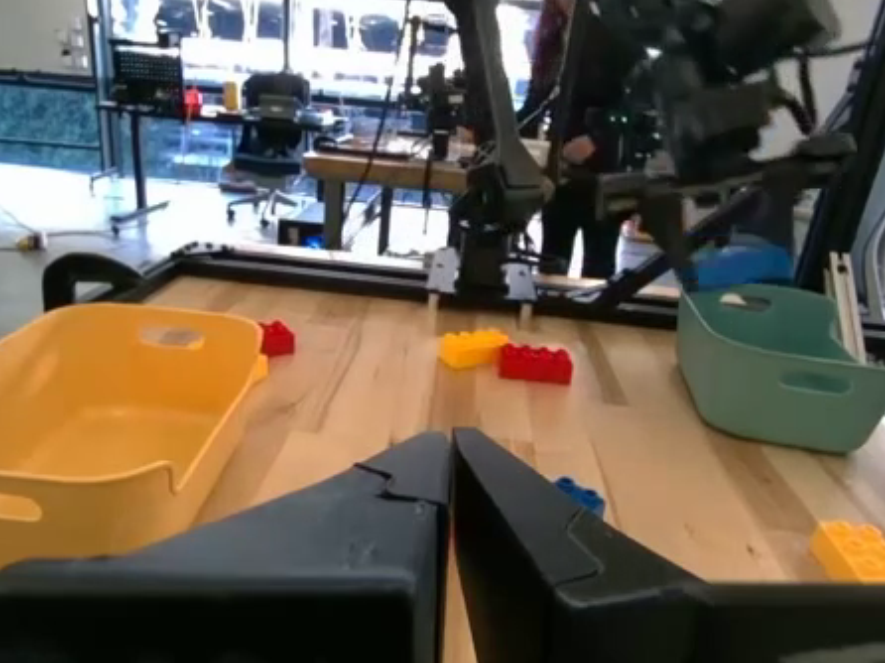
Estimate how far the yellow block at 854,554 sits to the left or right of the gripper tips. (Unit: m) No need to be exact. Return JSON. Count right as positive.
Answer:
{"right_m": 0.25}
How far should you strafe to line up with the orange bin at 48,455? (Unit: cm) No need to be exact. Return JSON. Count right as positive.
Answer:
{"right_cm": -22}
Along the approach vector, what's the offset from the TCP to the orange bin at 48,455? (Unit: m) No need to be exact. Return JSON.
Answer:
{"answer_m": 0.26}
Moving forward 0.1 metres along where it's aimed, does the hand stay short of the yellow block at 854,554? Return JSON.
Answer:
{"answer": true}
